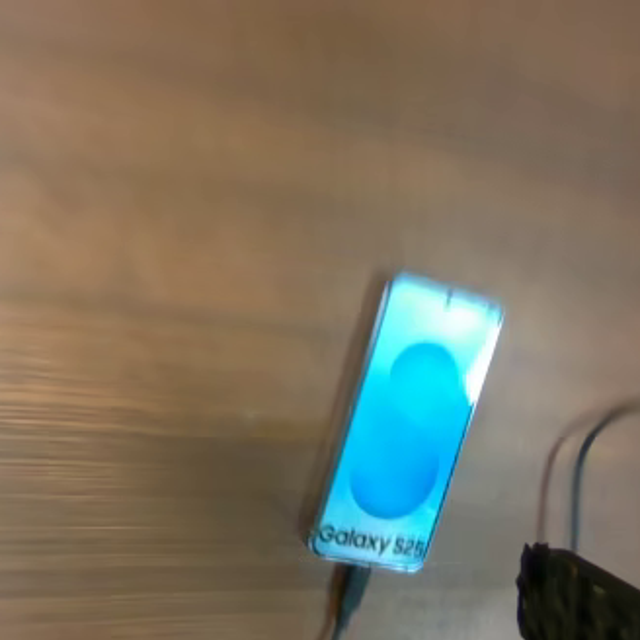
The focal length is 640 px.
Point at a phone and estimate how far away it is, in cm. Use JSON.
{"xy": [438, 322], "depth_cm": 32.1}
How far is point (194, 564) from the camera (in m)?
0.308
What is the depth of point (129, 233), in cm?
27.6
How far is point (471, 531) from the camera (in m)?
0.357
